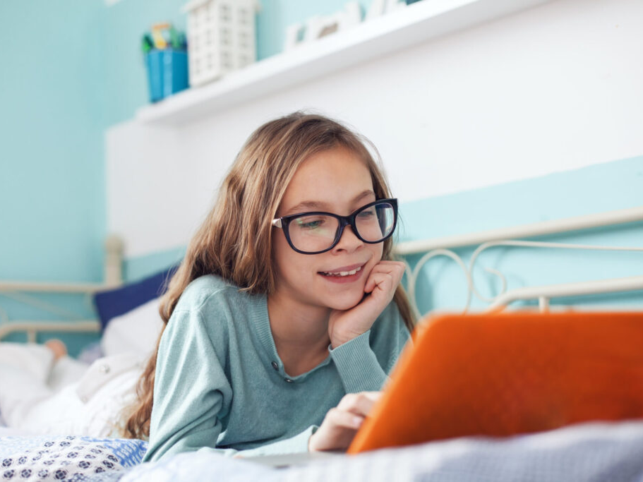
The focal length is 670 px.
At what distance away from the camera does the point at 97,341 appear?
2.30 metres

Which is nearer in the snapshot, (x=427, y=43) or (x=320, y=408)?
(x=320, y=408)

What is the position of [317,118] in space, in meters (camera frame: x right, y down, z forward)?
(-0.01, -0.21, 1.14)

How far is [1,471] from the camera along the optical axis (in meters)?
0.83

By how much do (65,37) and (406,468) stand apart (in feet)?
7.75

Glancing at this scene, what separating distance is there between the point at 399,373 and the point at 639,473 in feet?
0.53

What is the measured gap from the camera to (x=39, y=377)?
5.57ft

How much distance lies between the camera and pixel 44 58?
7.68 feet

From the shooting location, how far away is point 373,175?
3.82 feet

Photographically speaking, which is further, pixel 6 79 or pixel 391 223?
pixel 6 79

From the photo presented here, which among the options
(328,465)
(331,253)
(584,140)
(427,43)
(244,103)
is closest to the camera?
(328,465)

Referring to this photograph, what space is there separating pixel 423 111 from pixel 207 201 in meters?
0.83

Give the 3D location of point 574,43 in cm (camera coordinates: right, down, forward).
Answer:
(50, -39, 134)

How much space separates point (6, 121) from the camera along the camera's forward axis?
222cm

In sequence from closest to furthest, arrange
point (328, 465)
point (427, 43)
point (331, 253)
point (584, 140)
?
1. point (328, 465)
2. point (331, 253)
3. point (584, 140)
4. point (427, 43)

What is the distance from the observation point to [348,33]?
1.61m

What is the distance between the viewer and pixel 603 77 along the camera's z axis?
1.30 metres

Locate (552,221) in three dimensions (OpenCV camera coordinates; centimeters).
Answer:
(44, -4, 129)

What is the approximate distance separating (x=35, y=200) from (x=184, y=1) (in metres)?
0.83

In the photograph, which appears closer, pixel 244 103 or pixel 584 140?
pixel 584 140

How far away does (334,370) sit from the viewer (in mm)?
1117

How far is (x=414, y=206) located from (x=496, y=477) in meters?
1.20

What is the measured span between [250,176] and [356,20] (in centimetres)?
77
